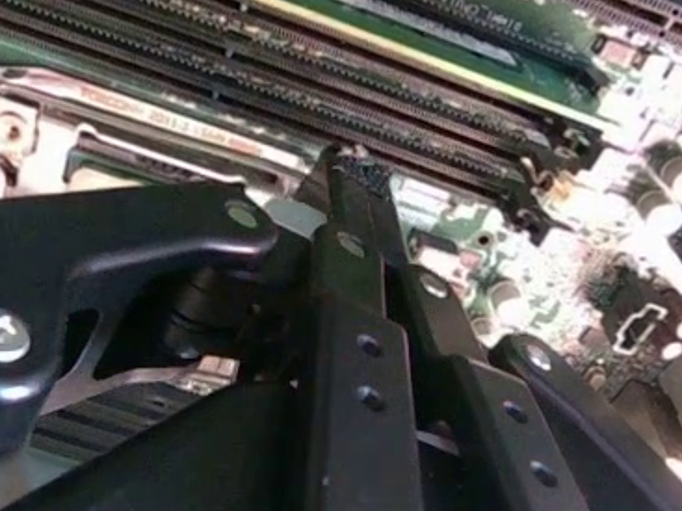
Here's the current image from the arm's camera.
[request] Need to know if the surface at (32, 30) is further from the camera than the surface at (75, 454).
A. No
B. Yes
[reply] A.
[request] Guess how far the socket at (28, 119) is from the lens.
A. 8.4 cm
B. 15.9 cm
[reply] B.
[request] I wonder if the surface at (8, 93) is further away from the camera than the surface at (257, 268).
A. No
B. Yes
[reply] B.
